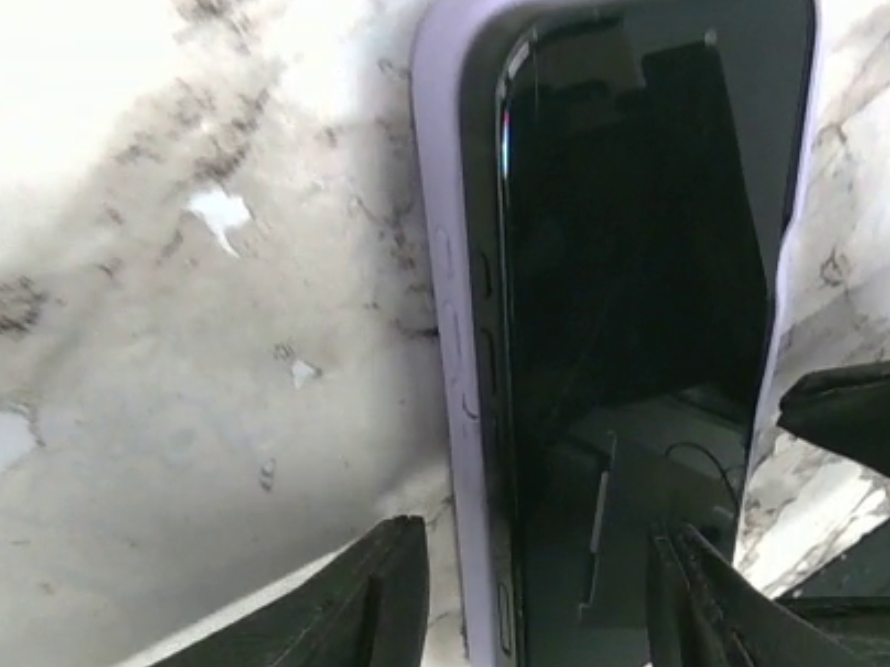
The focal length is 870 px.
<question>After going 13 millimeters forward, am I still short of the phone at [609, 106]?</question>
<answer>yes</answer>
<question>How should I move, left or right, to get my gripper in line with the phone? Answer in a sentence.</question>
<answer>Relative to the end effector, the phone falls on the right.</answer>
